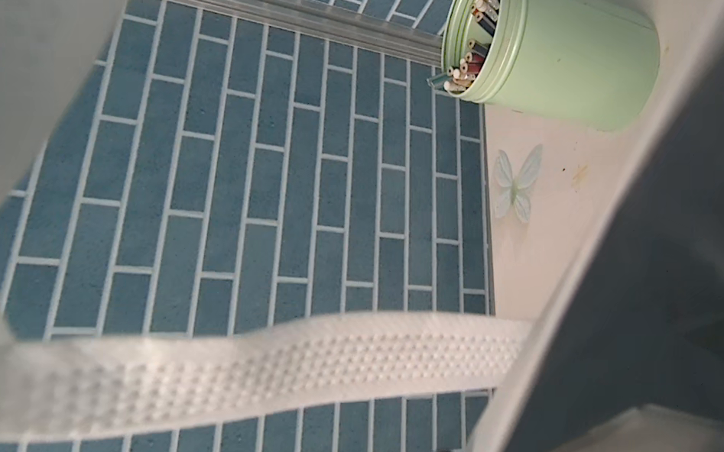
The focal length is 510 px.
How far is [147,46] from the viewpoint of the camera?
2.214ft

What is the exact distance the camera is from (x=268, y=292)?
644mm

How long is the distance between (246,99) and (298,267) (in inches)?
8.50

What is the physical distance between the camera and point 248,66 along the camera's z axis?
2.316 ft

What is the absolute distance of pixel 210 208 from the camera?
64.9cm

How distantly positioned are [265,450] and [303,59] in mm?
462

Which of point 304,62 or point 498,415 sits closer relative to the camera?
point 498,415

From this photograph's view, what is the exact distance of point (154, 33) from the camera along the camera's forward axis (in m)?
0.681

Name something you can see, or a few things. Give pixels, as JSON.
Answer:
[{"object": "white boxy delivery bag", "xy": [663, 194]}]

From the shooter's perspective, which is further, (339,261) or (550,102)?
(339,261)

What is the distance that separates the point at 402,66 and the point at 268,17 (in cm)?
20.2

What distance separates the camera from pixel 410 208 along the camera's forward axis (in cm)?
72.3

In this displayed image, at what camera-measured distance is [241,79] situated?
69.9 centimetres

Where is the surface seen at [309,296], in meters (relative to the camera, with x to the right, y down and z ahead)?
(-0.057, 0.078, 0.655)

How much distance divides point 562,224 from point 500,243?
0.131m

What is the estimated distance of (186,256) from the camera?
2.061 feet

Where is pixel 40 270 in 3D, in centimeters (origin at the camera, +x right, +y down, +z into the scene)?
(-31.2, 3.8, 58.7)
